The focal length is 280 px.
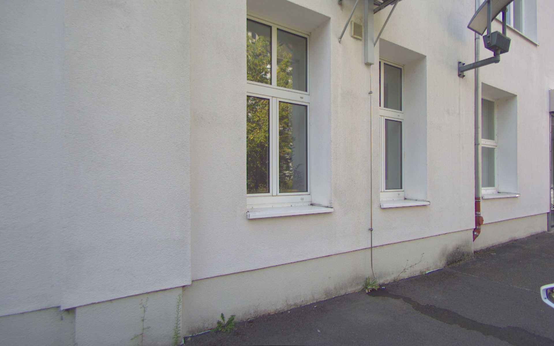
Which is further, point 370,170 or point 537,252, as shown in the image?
point 537,252

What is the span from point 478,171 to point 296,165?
500 centimetres

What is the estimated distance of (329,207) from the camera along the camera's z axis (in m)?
3.47

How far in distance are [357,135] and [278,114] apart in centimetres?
107

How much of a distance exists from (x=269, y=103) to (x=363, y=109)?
128 centimetres

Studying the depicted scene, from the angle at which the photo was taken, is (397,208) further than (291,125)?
Yes

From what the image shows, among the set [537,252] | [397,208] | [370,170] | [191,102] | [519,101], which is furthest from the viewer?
[519,101]

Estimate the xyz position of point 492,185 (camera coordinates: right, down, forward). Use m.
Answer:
(5.31, 0.24, 7.05)

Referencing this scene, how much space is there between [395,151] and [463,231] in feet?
6.14

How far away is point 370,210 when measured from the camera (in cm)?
383

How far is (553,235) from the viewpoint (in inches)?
290

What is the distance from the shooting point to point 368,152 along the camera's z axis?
3.79m

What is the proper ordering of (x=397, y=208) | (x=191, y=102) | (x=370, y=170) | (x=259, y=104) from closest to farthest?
(x=191, y=102) < (x=259, y=104) < (x=370, y=170) < (x=397, y=208)

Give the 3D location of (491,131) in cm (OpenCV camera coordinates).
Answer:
(533, -104, 713)

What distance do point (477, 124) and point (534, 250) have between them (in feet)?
9.15

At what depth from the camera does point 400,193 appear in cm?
490

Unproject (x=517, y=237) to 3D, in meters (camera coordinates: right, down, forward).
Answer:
(5.76, 1.45, 6.87)

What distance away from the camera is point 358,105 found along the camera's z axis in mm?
3741

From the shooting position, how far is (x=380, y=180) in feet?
14.9

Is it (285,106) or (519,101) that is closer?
(285,106)

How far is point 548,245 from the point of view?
6286 mm

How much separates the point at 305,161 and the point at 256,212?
37.0 inches

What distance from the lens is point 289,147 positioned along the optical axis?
12.6ft
